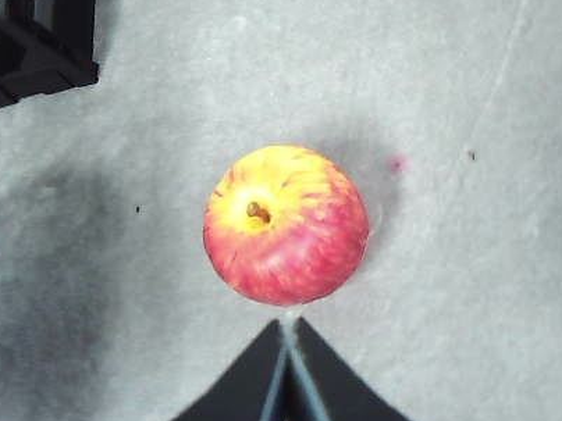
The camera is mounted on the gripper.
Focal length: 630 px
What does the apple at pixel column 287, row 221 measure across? It's about 74 mm across.
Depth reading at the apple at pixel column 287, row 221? Approximately 270 mm.
